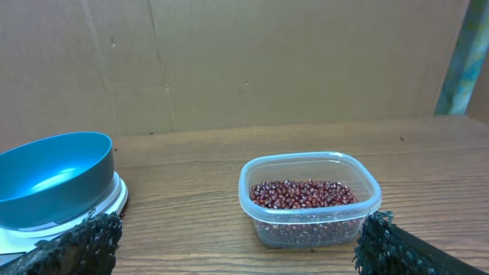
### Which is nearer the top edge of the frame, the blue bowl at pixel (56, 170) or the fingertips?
the blue bowl at pixel (56, 170)

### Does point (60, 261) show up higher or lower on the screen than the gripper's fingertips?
lower

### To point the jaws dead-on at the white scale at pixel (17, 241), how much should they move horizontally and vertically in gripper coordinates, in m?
left: 0.280 metres and down: 0.175 metres

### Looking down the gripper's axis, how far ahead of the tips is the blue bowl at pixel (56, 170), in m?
approximately 0.261 metres

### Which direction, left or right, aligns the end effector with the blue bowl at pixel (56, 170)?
left

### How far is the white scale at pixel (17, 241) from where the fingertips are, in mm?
approximately 362 millimetres

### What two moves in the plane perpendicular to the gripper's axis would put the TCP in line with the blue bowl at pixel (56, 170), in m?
left: 0.299 metres and down: 0.143 metres

